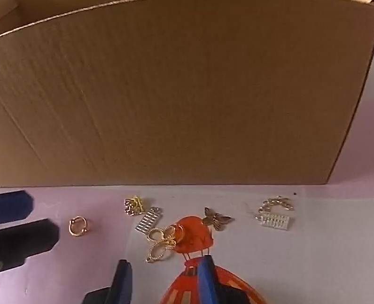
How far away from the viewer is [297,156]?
5.86 inches

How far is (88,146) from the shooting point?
0.497 feet

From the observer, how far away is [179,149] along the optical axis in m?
0.15

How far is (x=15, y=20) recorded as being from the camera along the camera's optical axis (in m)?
0.28

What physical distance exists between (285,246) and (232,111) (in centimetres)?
7.5

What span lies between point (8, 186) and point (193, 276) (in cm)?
15.2

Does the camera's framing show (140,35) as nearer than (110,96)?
Yes

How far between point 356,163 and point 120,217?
0.520 feet

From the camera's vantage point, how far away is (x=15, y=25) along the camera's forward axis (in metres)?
0.29

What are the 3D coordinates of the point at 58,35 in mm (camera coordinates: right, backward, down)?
(-49, -100, -48)

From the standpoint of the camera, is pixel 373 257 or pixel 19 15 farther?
pixel 19 15

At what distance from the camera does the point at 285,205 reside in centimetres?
15.8

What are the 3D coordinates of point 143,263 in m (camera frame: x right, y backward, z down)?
(-0.022, -0.142, 0.058)

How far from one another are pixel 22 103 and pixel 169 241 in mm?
106

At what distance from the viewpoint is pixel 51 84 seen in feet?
0.39

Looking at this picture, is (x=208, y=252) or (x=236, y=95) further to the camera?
(x=208, y=252)

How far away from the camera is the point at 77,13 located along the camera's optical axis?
0.09 meters

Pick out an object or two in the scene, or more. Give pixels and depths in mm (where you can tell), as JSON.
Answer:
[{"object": "open cardboard box", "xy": [142, 98], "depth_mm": 127}, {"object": "butterfly charm", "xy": [218, 219], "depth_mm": 155}, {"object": "ring", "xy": [77, 226]}]
